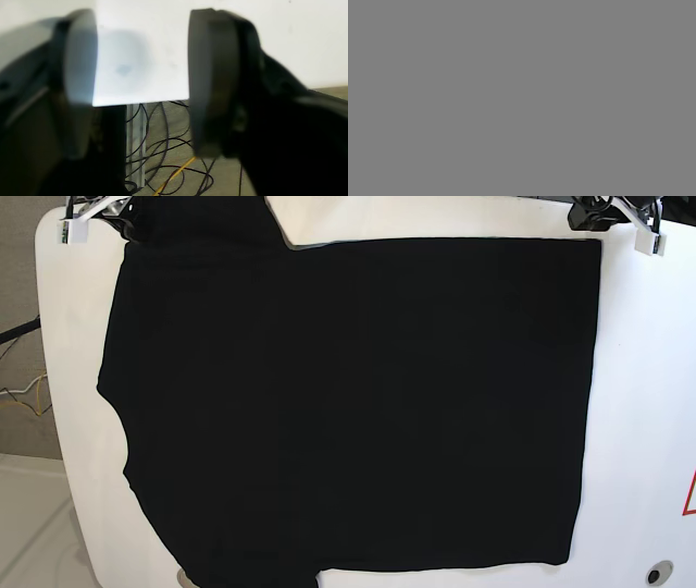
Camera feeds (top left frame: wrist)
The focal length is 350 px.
<question>Which lies at a shorter distance from the camera: the surface at <228, 43> or the surface at <181, 82>?</question>
<answer>surface at <228, 43></answer>
<question>How far back is the surface at <261, 28> relative to the surface at <123, 9>, as seen by the camera? Give it in inches. A rough figure will do. Just the number.</question>
<answer>1</answer>
<question>What's the camera depth reading for the surface at <285, 34>? Give it in inches. A rough figure will do. Just the number.</question>
<answer>6</answer>
<question>Let me know the depth of the surface at <138, 170>. Give it in inches. A rough figure will do. Just the number.</question>
<answer>40</answer>
